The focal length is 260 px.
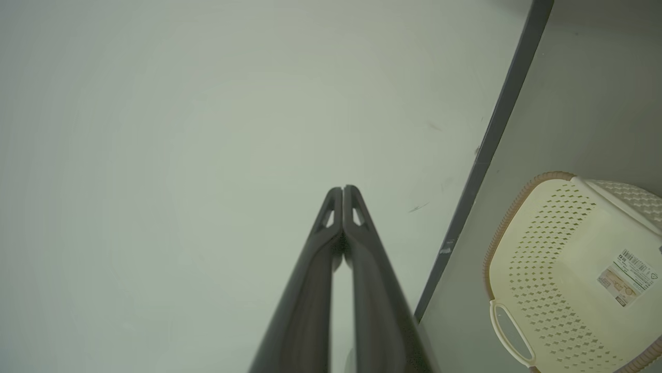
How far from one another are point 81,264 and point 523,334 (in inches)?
41.93

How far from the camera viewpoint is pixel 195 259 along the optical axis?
742mm

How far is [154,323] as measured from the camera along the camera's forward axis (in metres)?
0.91

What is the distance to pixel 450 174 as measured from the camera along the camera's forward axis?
680mm

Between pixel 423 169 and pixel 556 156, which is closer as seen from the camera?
pixel 556 156

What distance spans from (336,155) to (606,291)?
1.772ft

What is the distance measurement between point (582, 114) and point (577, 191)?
0.15m

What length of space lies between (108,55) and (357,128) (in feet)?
1.55

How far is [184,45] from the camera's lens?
425 millimetres

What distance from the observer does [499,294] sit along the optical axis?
0.47 metres

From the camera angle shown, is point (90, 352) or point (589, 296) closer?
point (589, 296)

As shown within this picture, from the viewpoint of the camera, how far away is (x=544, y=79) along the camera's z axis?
1.613 ft

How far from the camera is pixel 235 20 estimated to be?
1.357 ft

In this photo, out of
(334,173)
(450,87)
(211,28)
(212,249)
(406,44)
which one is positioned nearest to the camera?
(211,28)

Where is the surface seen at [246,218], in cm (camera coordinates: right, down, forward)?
(-22.4, 8.5, 68.1)

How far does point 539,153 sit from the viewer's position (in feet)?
1.71

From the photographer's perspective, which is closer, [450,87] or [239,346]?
[450,87]

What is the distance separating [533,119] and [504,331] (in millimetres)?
511

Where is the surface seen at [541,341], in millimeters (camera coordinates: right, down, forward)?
(345, 255, 404)

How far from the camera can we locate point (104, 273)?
0.72 metres

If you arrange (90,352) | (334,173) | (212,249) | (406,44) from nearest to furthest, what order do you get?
(406,44), (334,173), (212,249), (90,352)

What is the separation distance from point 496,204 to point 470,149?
159 millimetres

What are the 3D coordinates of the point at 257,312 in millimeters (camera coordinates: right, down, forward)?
(-278, 475, 960)
